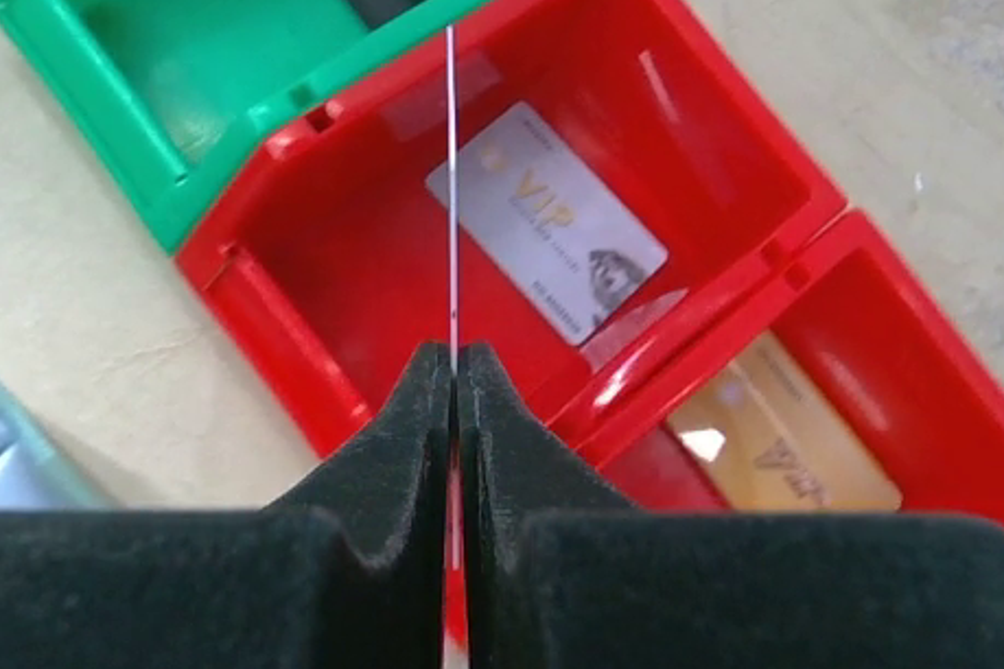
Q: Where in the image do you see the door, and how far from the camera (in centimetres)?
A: This image doesn't seem to have a door in it.
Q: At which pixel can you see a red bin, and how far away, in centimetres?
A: (x=340, y=245), 31.8 centimetres
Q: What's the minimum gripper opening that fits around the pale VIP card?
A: Approx. 5.6 centimetres
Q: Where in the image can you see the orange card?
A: (x=775, y=453)
